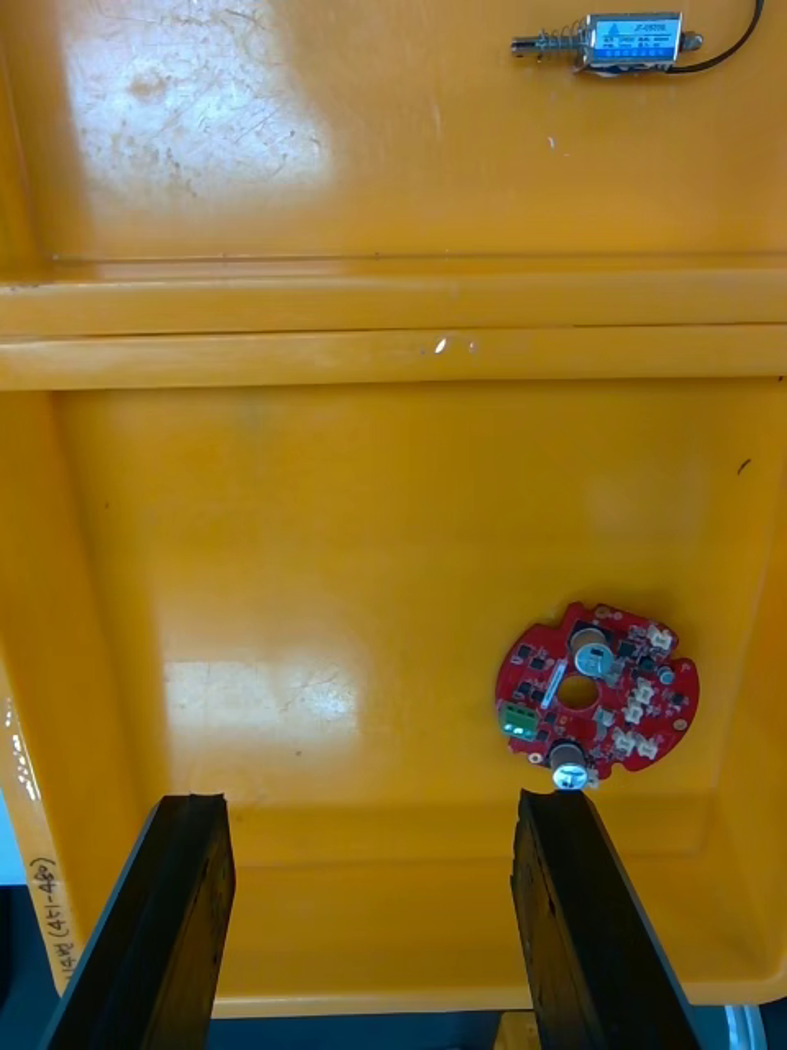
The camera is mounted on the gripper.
To grasp the red circuit board, what opening width is needed (inches)? Return JSON.
=> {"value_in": 3.5}
Tell me the distance from the viewpoint to the red circuit board. Measure in inches. Return JSON.
=> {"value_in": 11.6}
